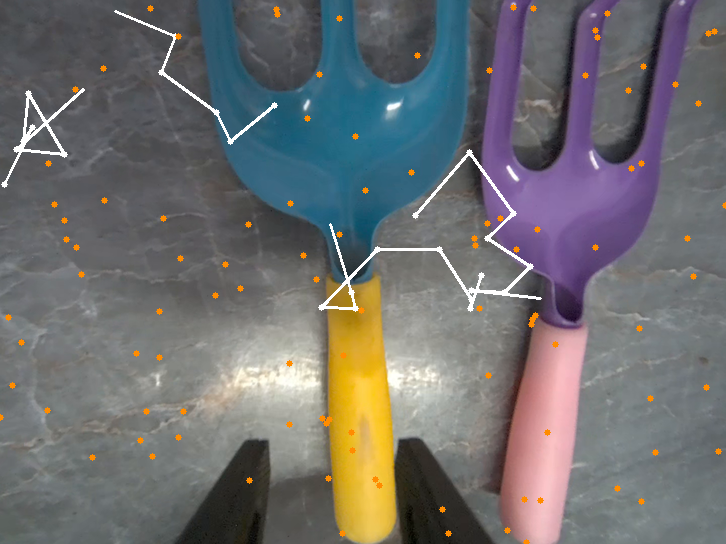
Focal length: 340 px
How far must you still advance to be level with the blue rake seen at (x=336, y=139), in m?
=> 0.045
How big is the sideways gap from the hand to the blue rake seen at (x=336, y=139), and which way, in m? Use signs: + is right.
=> 0.003
